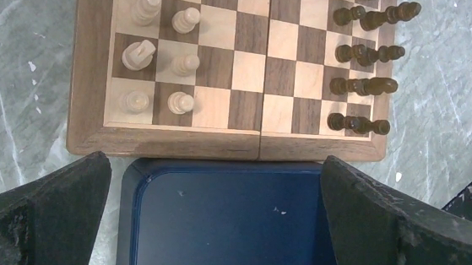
> With a tolerance of 4.1 cm, is the gripper pointed at the board at (265, 37)?
A: No
B: Yes
A
> Tool tip moves 40 cm along its heading. Still short of the board at (265, 37) afterwards?
A: No
B: Yes
A
